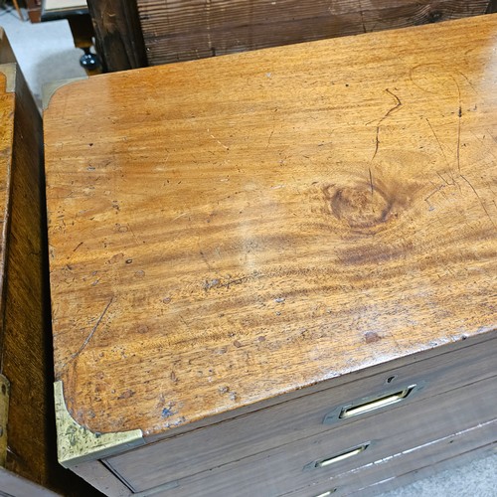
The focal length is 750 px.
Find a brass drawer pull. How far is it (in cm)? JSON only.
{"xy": [370, 404], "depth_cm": 70.7}
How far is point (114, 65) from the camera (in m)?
0.894
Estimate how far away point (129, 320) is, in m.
0.610
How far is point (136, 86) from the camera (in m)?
0.763
